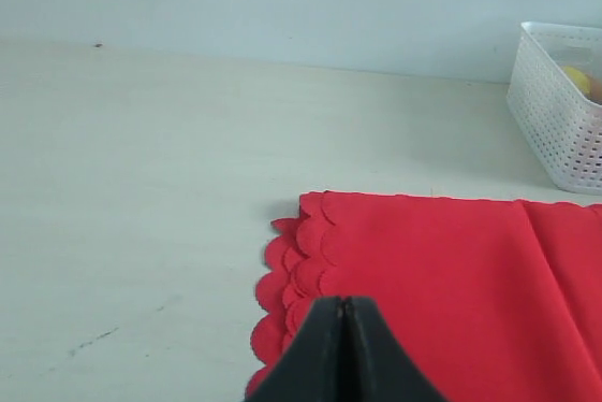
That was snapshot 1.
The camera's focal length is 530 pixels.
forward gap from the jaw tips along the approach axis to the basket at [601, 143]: 34.4 cm
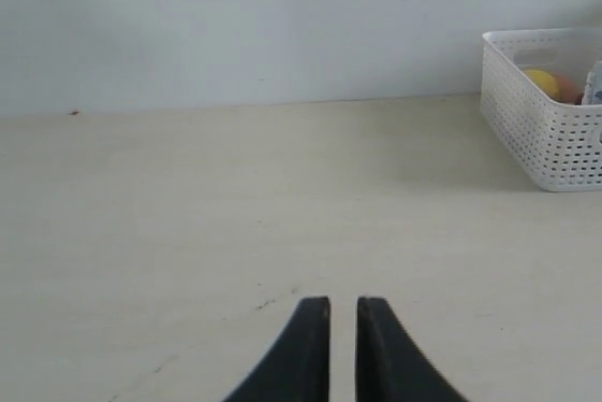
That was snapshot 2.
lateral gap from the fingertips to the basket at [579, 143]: right 20.7 cm
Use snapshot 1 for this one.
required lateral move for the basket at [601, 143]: right
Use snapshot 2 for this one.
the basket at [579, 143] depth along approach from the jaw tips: 34.9 cm
